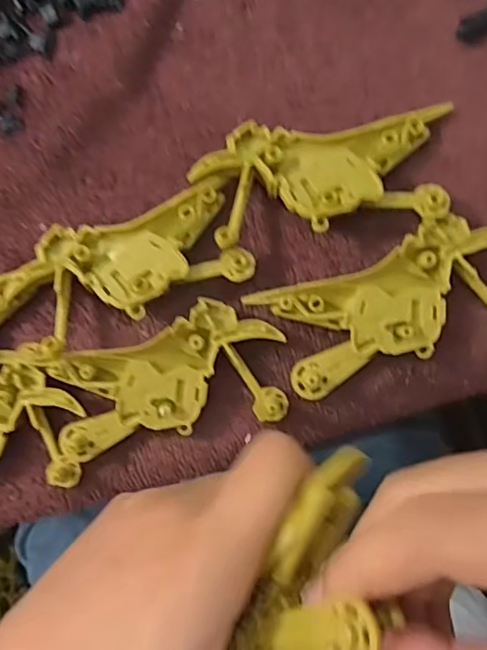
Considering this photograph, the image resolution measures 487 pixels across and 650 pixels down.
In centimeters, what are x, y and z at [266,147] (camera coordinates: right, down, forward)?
(0.9, -7.4, 22.5)

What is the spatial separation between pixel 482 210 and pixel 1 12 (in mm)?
226

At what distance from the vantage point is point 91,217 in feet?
0.78

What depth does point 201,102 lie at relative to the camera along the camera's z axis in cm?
23.4

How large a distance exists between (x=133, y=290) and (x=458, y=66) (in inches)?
6.50

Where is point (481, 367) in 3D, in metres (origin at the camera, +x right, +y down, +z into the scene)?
(0.100, 0.018, 0.233)

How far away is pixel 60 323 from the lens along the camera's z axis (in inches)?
8.81

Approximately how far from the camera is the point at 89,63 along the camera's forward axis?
0.23 meters

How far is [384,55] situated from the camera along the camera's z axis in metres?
0.23

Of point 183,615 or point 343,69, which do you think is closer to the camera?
point 183,615

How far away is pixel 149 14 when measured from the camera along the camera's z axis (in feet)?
0.75

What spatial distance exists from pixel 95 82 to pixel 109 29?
26 mm

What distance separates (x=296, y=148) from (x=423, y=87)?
61mm

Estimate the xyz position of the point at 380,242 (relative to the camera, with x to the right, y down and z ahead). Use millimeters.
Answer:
(57, -35, 229)

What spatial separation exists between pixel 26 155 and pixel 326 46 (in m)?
0.14

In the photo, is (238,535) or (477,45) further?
(477,45)

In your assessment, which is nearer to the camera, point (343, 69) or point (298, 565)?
point (298, 565)

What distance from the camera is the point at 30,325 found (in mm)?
239

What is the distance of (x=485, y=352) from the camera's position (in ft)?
0.76

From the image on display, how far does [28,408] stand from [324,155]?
16.4 cm

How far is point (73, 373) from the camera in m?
0.22
